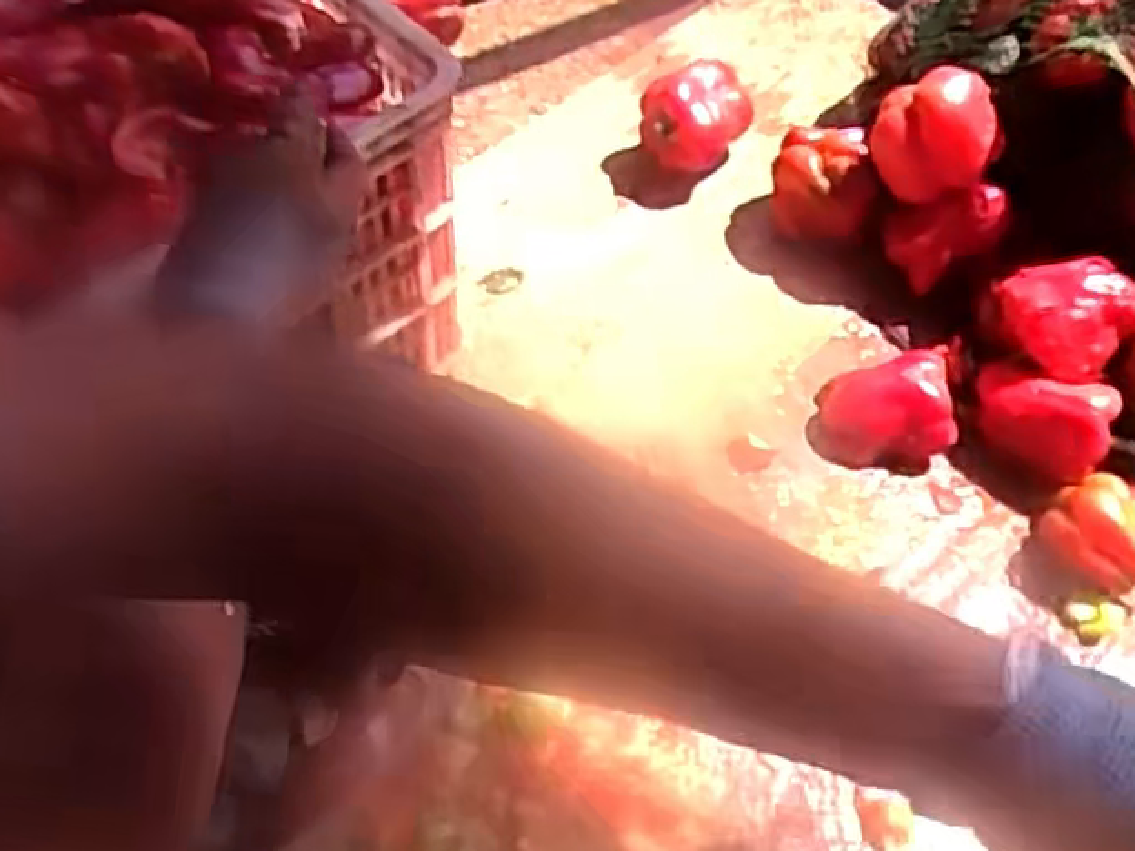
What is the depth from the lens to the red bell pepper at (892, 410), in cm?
104.1
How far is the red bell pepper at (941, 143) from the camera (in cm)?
109.0
